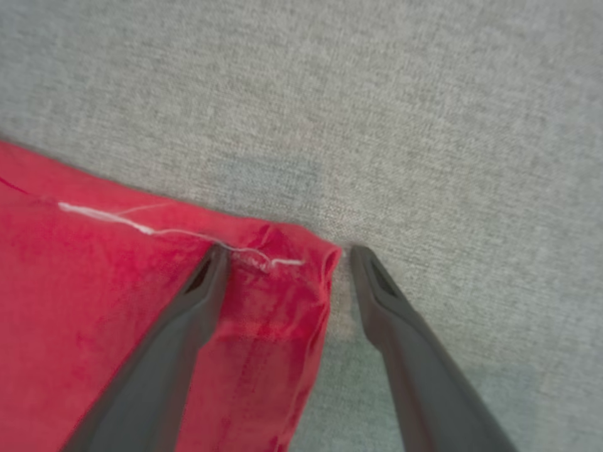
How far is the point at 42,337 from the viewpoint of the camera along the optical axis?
94 millimetres

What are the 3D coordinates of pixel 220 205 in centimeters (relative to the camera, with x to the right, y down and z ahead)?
(-2.6, -0.6, 9.6)

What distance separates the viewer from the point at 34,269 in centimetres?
9.1

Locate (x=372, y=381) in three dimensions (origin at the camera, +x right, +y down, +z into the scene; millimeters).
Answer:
(24, 52, 105)

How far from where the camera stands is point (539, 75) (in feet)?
0.333

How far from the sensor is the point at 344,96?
3.81 inches

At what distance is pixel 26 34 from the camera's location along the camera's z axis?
8.7 centimetres

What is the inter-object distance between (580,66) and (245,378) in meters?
0.150

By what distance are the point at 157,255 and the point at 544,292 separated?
0.127 meters

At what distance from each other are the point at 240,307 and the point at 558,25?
138 millimetres

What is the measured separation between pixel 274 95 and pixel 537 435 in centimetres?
14.9

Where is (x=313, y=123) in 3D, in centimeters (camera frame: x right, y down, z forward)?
(0.4, -3.2, 9.7)

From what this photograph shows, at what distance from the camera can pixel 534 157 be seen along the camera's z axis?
4.06 inches

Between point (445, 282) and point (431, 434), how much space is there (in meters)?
0.055

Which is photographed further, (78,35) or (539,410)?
(539,410)

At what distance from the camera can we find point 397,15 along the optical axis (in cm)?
9.7

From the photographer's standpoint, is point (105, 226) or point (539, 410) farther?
point (539, 410)

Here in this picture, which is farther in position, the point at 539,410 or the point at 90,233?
the point at 539,410

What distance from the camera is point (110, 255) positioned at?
0.305ft

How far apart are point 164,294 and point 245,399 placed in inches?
1.74

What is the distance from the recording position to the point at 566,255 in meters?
0.107
